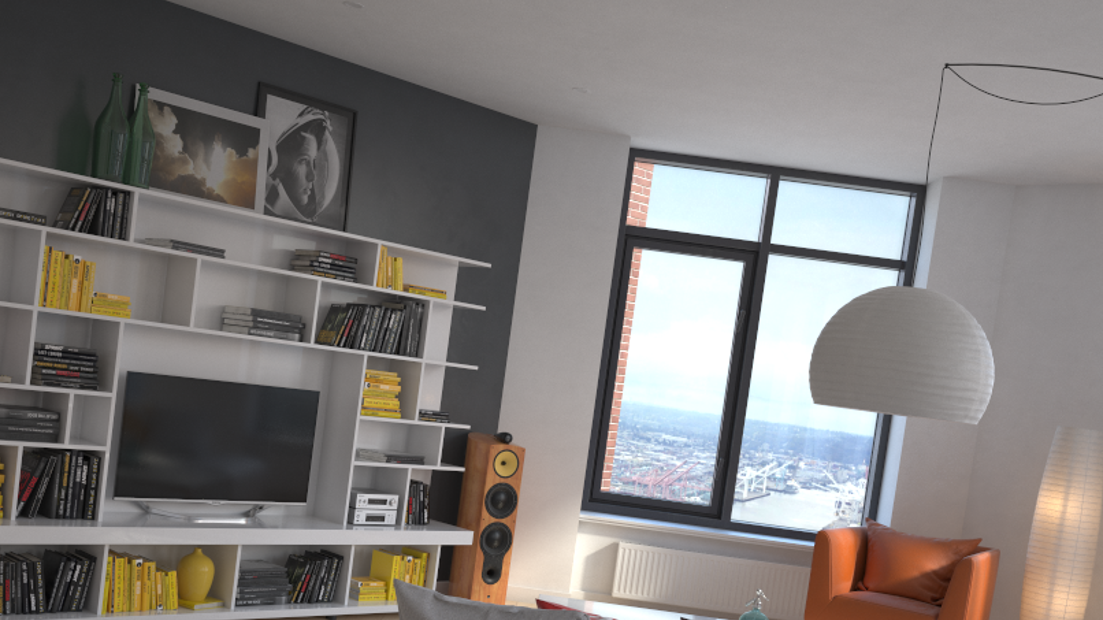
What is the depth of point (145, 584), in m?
5.817
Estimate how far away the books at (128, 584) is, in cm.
578.9
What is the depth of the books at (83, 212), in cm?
553.9
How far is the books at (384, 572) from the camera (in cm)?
690.6
